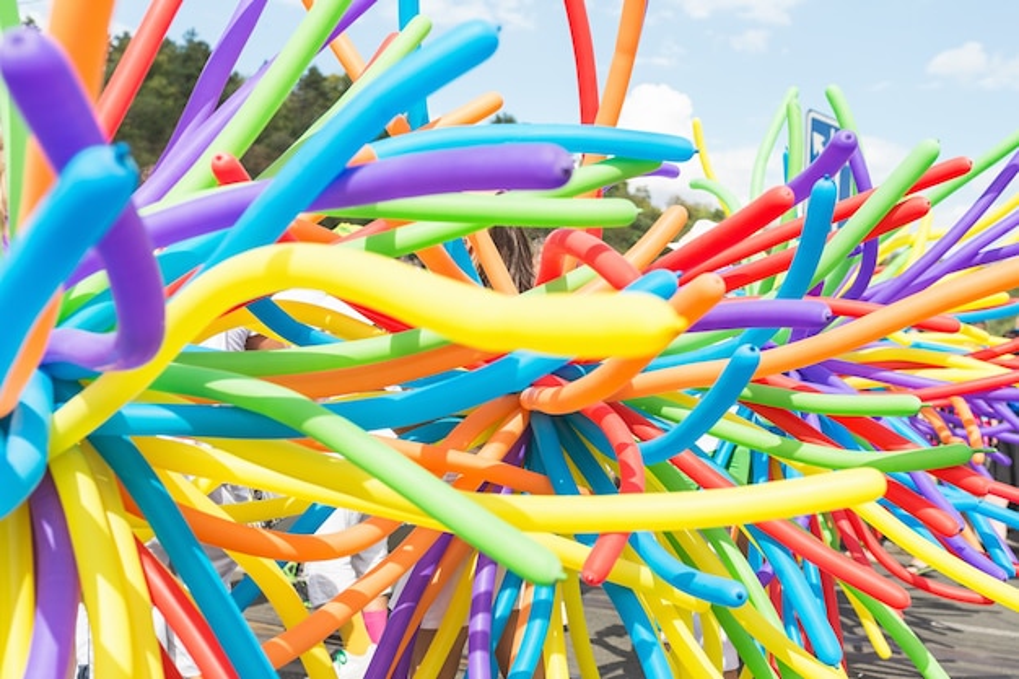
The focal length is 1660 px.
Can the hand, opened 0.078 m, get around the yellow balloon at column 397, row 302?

yep

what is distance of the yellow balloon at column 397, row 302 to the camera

around 1.6 m

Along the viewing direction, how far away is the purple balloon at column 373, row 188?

around 1.7 m

